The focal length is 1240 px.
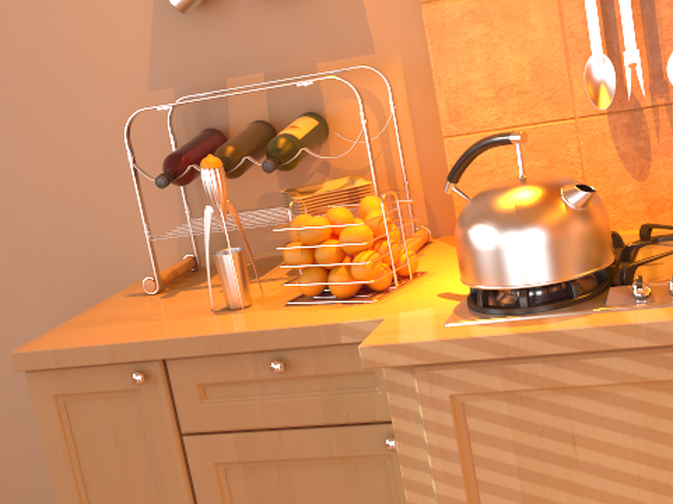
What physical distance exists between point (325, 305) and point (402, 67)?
2.03ft

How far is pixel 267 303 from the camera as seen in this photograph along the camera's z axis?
228cm

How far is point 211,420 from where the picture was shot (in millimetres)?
2192

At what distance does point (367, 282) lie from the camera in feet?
6.99

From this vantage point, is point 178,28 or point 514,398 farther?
point 178,28

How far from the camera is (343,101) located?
8.55ft

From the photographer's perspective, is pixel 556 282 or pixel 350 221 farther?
pixel 350 221

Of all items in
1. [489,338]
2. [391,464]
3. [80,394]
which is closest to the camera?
[489,338]

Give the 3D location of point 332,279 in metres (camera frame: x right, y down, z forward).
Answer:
(-0.01, 0.05, 2.18)

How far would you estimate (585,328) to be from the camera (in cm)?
176

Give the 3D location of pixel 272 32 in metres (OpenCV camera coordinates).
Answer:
(-0.14, -0.46, 2.62)

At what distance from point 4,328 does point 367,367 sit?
1.42 meters

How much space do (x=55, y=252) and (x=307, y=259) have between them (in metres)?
0.94

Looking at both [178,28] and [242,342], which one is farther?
[178,28]

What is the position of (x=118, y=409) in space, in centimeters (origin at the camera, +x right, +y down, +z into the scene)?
(-40, 29, 226)

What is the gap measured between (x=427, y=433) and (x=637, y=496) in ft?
1.06

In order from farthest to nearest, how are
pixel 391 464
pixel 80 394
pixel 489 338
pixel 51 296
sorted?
pixel 51 296
pixel 80 394
pixel 391 464
pixel 489 338

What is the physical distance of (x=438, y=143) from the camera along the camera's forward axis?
2562 mm

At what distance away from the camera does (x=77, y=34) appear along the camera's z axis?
276 centimetres

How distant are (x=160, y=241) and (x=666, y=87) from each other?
1179 millimetres

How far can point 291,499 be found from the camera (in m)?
2.19

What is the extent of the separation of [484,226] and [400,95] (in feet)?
2.44

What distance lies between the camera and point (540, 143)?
2345mm
